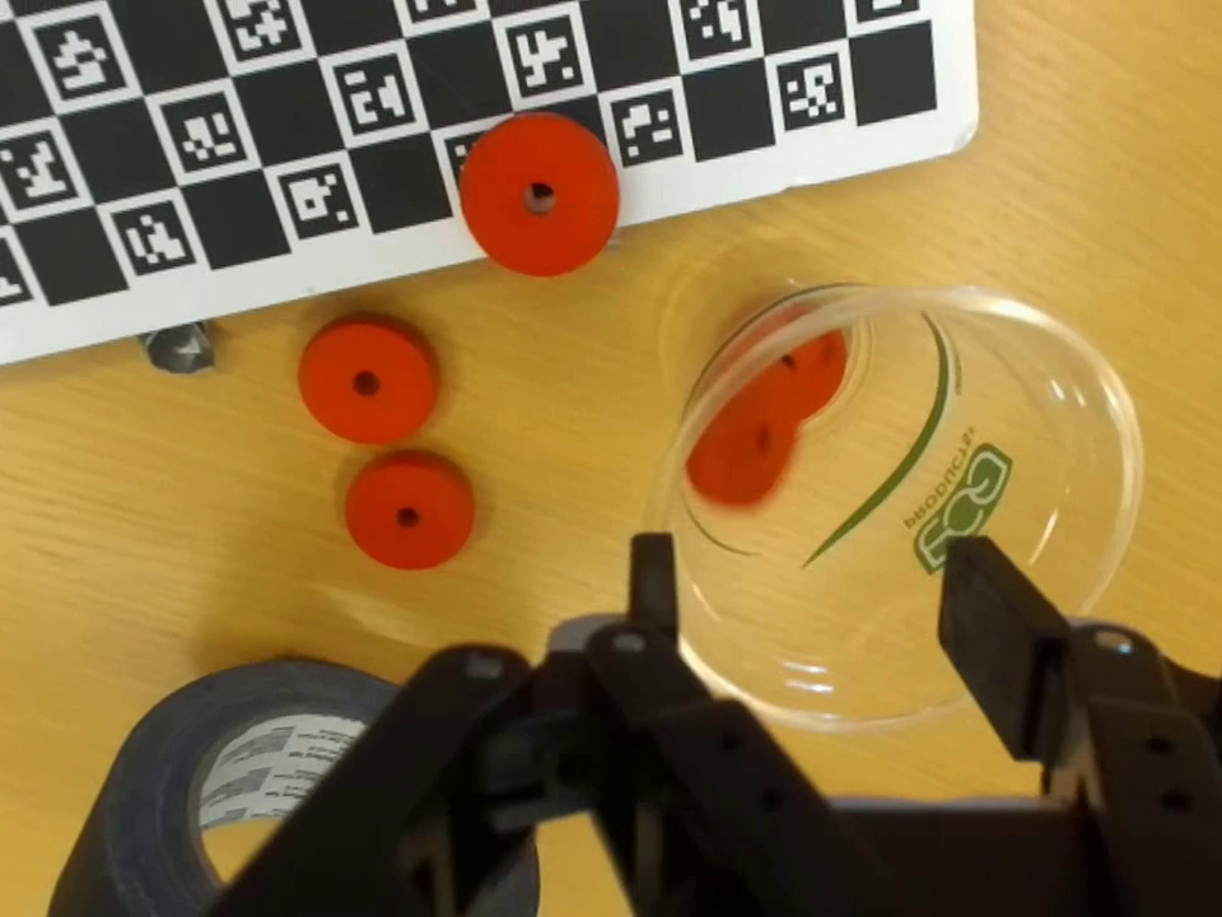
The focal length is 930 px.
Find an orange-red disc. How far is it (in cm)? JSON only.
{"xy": [535, 176], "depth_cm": 21.4}
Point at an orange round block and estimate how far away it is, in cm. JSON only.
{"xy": [365, 361], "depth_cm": 25.0}
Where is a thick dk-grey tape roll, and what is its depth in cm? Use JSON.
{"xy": [236, 743], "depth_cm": 26.3}
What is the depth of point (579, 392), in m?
0.27
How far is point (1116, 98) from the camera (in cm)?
25.0
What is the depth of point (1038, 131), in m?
0.25
